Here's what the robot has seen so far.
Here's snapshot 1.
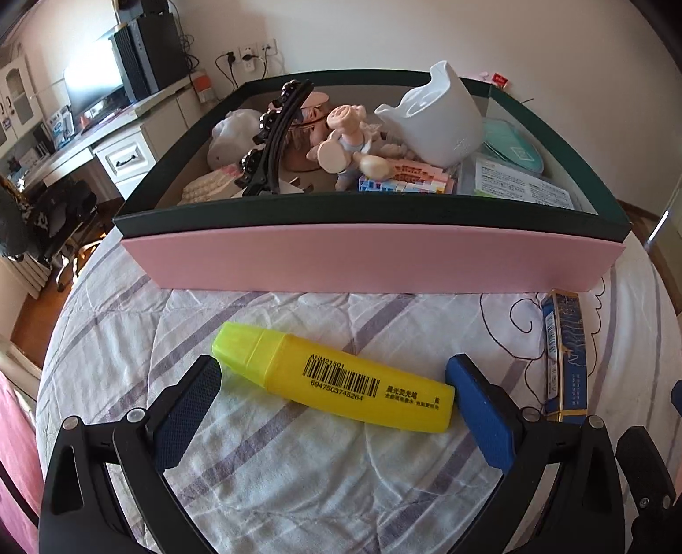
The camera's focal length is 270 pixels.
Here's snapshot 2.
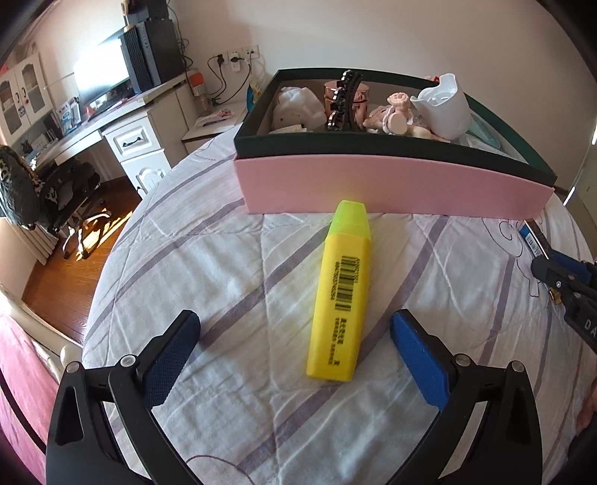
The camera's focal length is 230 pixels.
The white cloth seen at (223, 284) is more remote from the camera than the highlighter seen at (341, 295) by two centimetres.
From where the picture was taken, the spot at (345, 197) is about fifteen centimetres away.
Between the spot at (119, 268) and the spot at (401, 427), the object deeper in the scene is the spot at (119, 268).
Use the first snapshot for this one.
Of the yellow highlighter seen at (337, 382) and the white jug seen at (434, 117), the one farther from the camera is the white jug.
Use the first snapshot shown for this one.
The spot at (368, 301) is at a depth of thirteen centimetres.
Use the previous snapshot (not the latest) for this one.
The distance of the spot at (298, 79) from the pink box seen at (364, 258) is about twenty-four centimetres.
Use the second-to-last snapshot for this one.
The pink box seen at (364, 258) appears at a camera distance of eleven centimetres.
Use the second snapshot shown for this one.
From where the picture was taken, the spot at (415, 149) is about eleven centimetres away.
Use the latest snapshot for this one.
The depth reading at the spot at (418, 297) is eleven centimetres.
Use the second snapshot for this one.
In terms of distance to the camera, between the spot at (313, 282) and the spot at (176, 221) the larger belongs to the spot at (176, 221).
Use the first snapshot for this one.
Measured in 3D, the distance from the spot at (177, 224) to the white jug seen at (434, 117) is fourteen centimetres.
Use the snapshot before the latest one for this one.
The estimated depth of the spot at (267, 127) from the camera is fourteen centimetres.
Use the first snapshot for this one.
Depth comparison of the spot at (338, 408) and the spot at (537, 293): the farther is the spot at (537, 293).
